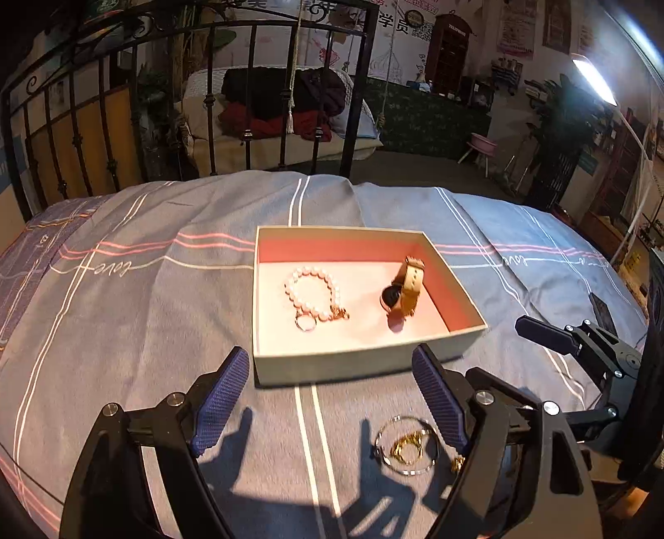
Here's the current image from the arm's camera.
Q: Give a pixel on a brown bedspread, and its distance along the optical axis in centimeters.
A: Not in frame
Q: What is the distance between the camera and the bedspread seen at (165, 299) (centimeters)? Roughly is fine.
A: 21 cm
